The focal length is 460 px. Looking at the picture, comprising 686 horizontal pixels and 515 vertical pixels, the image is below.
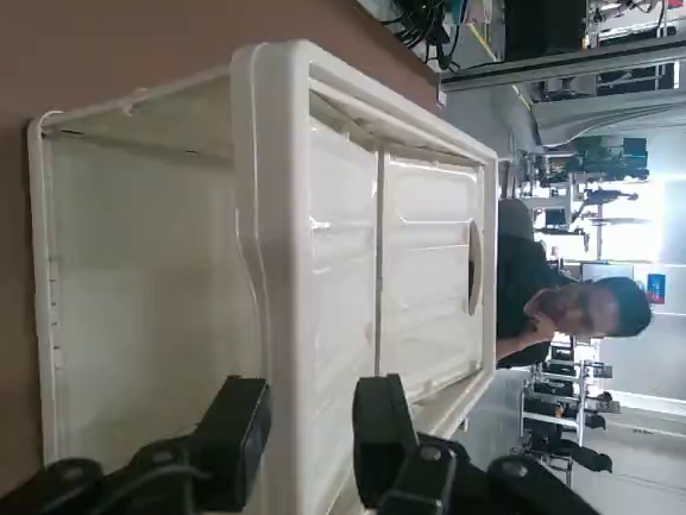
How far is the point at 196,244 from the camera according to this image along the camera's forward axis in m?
0.420

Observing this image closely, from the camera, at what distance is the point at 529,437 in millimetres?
6311

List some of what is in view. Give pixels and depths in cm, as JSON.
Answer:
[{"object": "person", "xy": [555, 306], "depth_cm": 133.8}]

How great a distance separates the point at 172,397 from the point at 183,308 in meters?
0.078

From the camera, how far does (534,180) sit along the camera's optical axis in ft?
20.394

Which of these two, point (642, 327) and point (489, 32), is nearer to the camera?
point (642, 327)

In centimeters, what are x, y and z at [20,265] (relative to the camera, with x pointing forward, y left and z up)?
(31.5, 22.2, -0.6)

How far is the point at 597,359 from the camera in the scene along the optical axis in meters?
6.495

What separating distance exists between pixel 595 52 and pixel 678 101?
20.407ft

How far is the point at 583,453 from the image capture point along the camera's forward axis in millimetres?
5947

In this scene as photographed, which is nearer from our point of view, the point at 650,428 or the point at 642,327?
the point at 642,327

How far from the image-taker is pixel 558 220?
5905 mm

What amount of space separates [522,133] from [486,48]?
1.868 meters

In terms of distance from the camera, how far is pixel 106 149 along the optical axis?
0.353 m

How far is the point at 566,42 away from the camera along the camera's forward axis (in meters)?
4.478

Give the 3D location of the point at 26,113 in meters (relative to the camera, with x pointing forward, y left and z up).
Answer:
(0.315, 0.219, 0.100)

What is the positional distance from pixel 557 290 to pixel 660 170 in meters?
5.881

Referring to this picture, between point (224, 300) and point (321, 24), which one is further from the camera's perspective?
point (321, 24)
